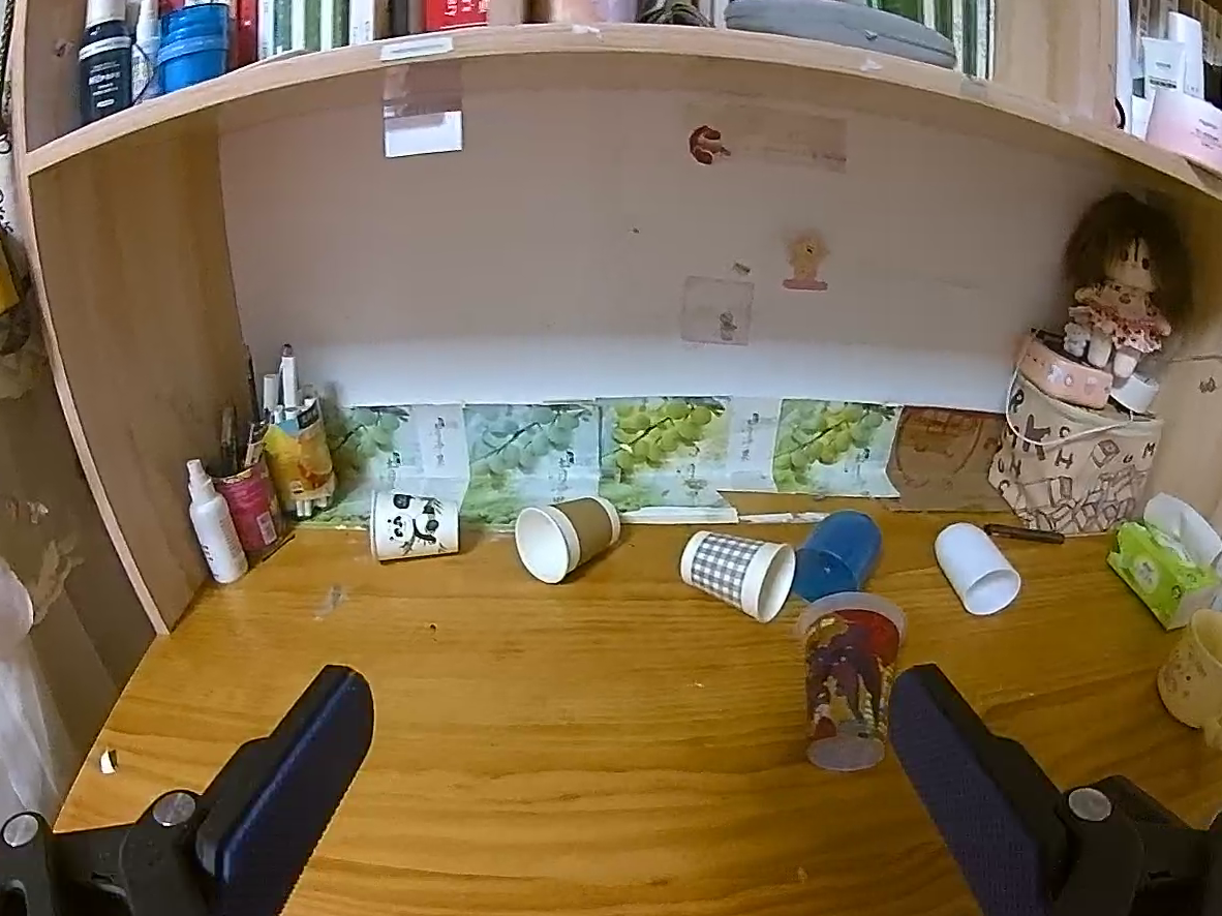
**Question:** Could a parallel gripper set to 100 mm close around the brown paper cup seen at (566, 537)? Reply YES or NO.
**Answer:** YES

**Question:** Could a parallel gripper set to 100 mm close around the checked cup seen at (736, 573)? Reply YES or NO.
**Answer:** YES

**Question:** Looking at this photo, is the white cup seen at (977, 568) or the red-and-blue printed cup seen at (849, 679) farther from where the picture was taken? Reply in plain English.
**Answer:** The white cup is the more distant one.

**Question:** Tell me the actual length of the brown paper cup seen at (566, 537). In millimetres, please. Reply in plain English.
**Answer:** 101 mm or so.

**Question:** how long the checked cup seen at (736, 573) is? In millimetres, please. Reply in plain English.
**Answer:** Probably 102 mm.

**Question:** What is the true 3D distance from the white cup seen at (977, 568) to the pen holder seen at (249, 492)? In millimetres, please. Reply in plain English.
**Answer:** Approximately 716 mm.

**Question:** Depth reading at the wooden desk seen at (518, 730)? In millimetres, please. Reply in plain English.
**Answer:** It's about 440 mm away.

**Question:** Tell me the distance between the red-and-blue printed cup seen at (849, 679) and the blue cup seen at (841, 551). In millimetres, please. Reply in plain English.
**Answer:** roughly 163 mm

